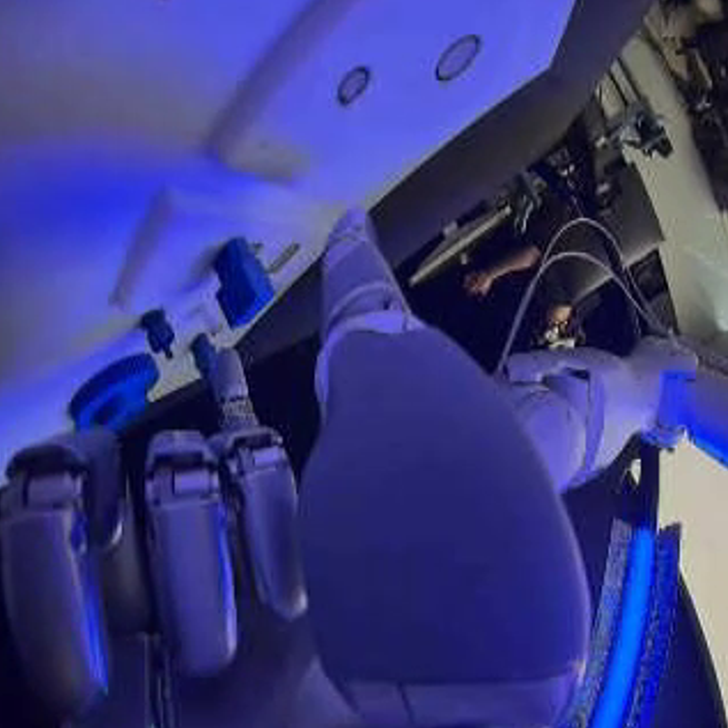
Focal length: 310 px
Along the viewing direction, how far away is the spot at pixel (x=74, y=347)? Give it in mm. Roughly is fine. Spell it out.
ninety-seven millimetres
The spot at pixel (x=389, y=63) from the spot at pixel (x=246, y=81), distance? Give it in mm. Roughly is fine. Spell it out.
forty-seven millimetres
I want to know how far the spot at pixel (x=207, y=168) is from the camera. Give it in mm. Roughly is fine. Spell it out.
eighty-four millimetres
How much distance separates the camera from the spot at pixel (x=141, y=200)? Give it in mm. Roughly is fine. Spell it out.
seventy-three millimetres
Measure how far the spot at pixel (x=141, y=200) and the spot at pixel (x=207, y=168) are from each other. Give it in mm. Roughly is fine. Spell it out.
twenty-two millimetres
